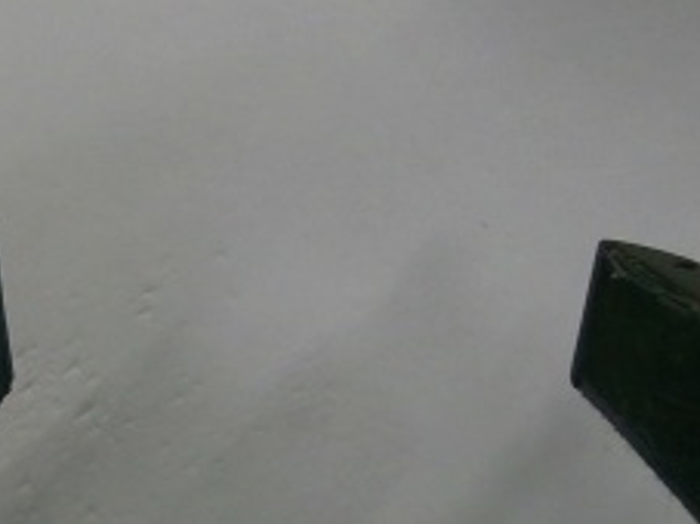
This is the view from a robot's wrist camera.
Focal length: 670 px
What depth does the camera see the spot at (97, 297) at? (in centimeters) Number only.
13.0
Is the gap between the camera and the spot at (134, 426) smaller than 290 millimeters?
yep
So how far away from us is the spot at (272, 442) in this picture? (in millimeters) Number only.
123
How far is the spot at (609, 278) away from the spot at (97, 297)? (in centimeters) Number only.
9.2
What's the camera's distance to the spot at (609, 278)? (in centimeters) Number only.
9.6
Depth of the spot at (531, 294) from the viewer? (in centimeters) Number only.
14.5
